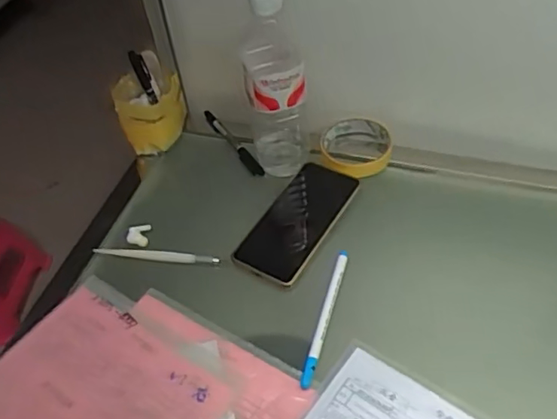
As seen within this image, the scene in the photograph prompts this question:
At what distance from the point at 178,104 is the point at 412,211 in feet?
1.04

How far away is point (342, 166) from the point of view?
25.90 inches

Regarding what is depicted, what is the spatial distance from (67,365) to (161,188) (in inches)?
9.21

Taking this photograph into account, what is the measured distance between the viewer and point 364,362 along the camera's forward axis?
1.670 ft

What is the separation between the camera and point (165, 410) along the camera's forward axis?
1.661ft

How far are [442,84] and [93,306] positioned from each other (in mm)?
426

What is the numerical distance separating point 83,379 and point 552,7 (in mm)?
524

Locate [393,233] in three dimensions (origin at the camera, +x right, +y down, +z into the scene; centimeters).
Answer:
(13.6, 2.8, 68.4)

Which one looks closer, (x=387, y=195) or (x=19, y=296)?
(x=387, y=195)

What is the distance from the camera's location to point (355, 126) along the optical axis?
27.99 inches

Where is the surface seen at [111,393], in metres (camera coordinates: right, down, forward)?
(-0.151, 0.165, 0.521)

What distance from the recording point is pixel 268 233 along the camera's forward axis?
0.76 metres

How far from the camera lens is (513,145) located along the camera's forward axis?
66.4 centimetres

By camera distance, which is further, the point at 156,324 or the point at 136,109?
the point at 136,109

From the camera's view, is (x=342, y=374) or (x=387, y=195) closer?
(x=342, y=374)

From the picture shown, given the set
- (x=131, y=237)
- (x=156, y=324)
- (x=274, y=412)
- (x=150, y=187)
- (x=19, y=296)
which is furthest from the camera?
(x=19, y=296)

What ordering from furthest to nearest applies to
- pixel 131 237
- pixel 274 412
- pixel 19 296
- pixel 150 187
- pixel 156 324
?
pixel 19 296
pixel 150 187
pixel 131 237
pixel 156 324
pixel 274 412

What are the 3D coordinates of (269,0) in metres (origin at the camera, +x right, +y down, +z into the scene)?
(-0.008, -0.186, 0.515)

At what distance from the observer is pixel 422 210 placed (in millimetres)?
676

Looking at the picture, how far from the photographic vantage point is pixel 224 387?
0.51 meters

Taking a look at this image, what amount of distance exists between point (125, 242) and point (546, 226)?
46.9 cm

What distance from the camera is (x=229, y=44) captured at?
26.23 inches

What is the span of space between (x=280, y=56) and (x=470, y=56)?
0.627 feet
